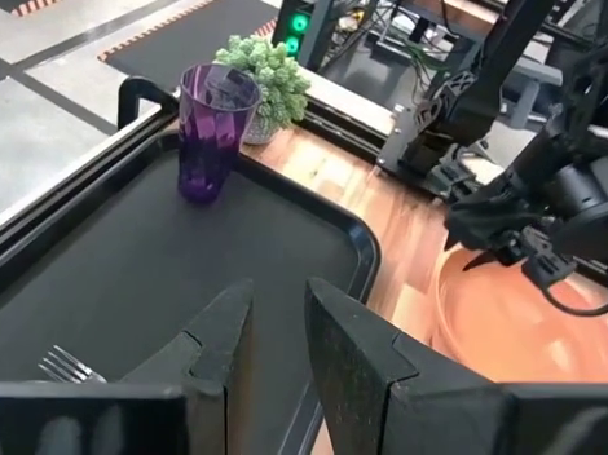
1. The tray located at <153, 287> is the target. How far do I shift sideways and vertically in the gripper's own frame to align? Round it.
It's 11 centimetres left and 17 centimetres down.
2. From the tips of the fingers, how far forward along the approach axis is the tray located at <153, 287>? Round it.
32 centimetres or so.
